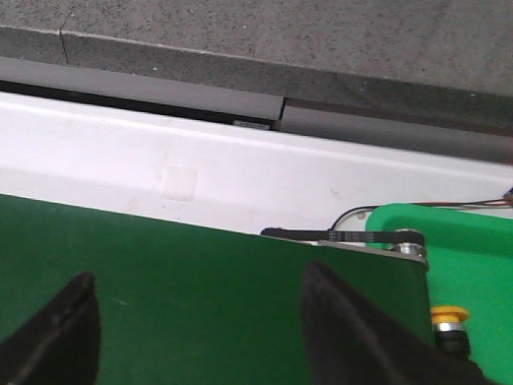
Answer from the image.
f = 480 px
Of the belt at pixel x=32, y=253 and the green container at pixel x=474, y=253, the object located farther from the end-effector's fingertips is the green container.
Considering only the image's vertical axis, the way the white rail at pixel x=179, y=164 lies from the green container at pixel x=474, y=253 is up.
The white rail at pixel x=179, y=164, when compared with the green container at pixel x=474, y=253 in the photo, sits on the left.
